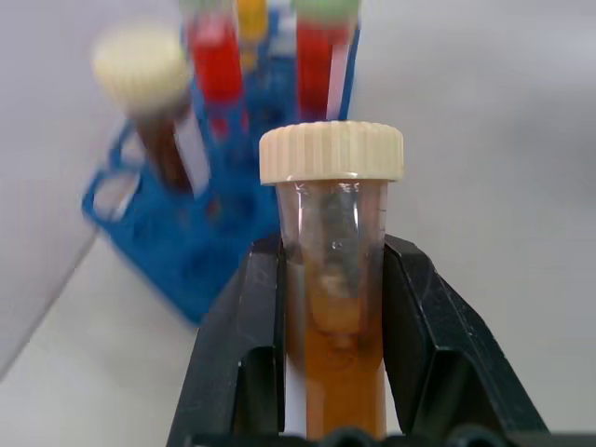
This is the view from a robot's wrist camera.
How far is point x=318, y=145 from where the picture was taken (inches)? It's about 2.9 in away.
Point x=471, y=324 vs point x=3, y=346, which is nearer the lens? Point x=471, y=324 is closest.
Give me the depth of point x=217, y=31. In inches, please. I'd estimate 7.4 in.
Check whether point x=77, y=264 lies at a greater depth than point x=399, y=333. yes
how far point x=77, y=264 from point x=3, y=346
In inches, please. Just about 2.3 in.
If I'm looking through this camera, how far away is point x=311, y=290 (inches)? Point x=311, y=290 sits about 3.1 in away.
